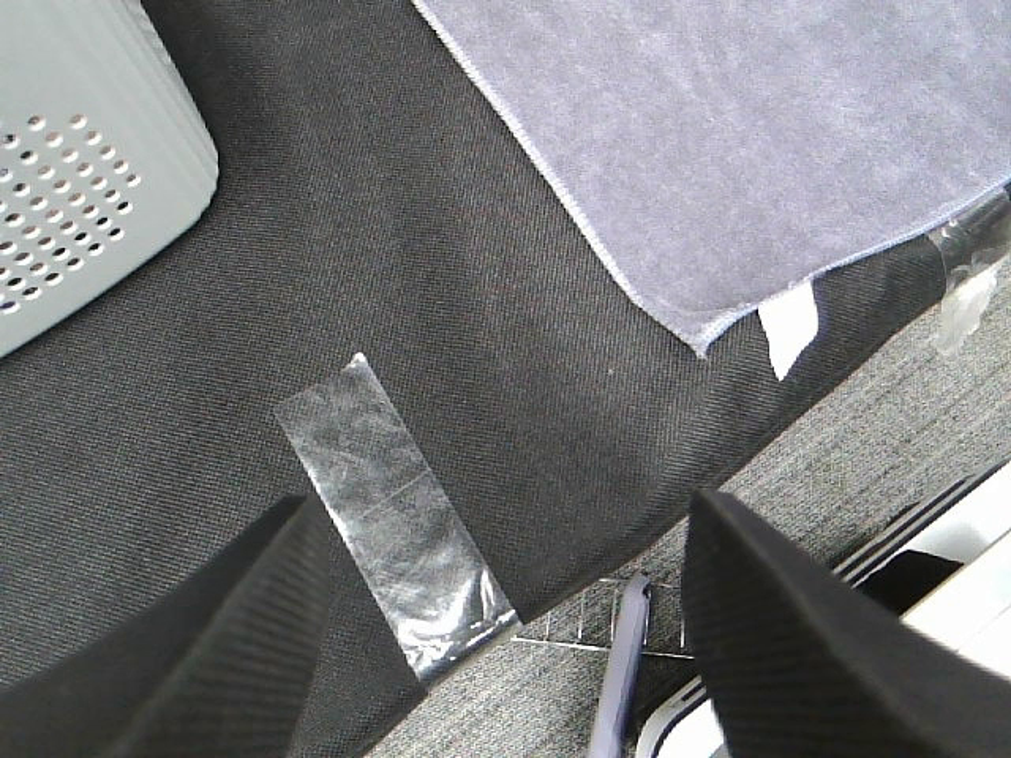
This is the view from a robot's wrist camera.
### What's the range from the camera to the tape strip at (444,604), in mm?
312 millimetres.

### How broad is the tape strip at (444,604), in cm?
4.5 centimetres.

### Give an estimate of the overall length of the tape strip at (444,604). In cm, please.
13.0 centimetres.

